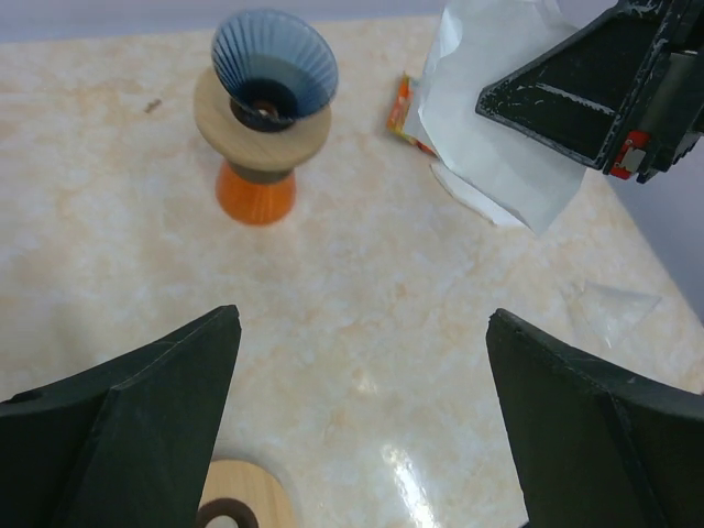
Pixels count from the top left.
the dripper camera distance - 372mm
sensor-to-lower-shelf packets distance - Not in the image
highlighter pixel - No highlighter in this image
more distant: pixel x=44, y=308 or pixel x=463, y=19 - Pixel x=44, y=308
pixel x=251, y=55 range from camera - 350mm
